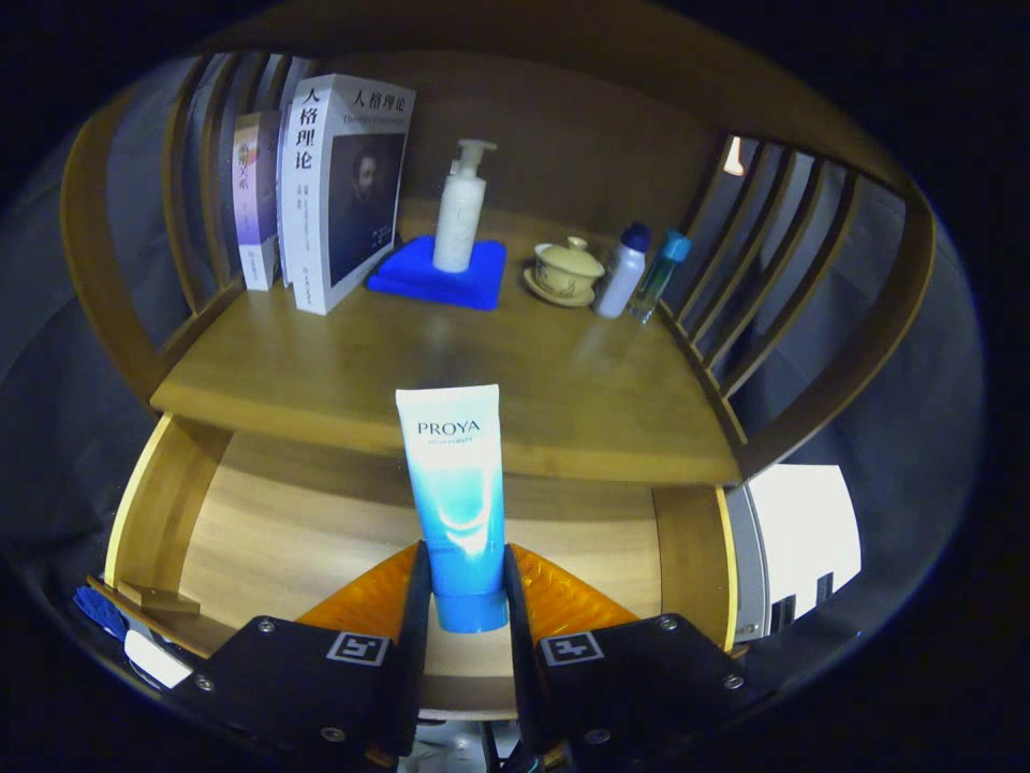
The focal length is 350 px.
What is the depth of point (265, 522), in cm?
27.3
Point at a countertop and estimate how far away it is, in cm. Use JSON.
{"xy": [370, 365], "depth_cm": 27.4}
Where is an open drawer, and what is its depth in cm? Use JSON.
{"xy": [274, 526], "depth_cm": 27.2}
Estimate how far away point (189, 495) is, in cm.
24.1
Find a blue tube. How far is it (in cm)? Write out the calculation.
Location: (456, 505)
Endpoints: (417, 513), (504, 508)
Span in pixels = sqrt((504 - 417)^2 + (513 - 508)^2) = 87 px
Physical span: about 3.2 cm
Depth = focal length * physical span / span in pixels = 350 * 3.2 / 87 = 12.9 cm
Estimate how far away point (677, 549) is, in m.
0.279
